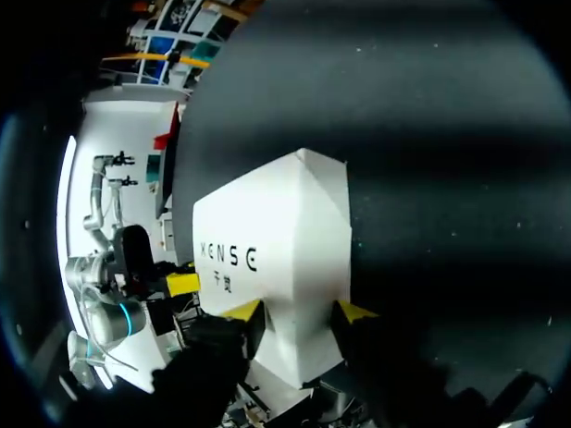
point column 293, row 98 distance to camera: 6 inches.
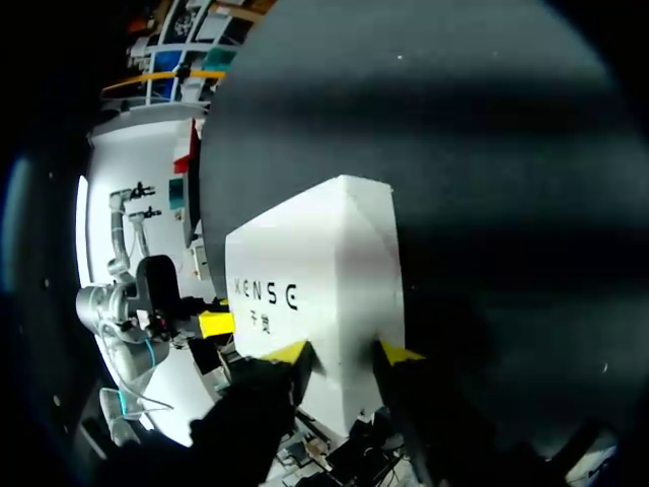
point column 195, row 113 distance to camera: 85 inches.
